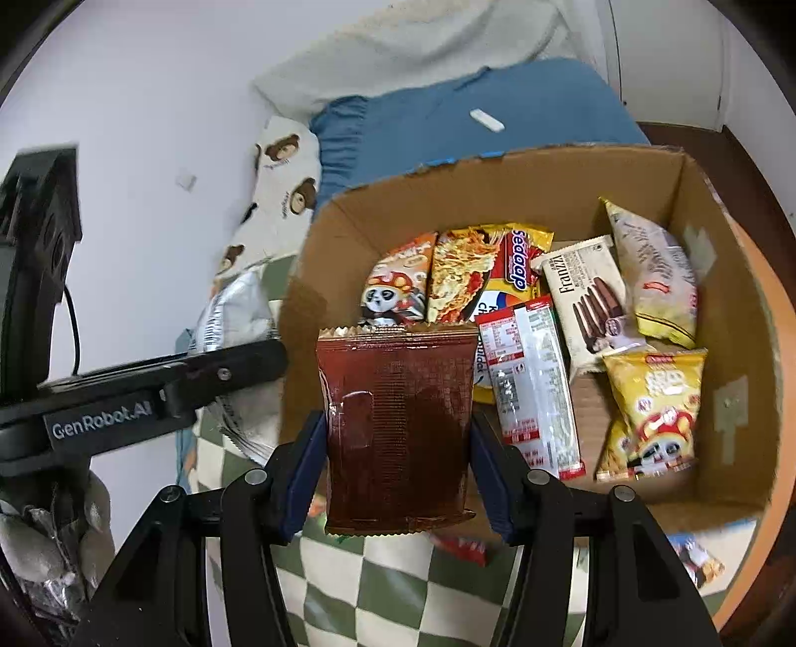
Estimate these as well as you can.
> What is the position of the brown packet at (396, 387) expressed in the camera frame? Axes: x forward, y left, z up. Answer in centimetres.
(10.2, 0.0, -1.7)
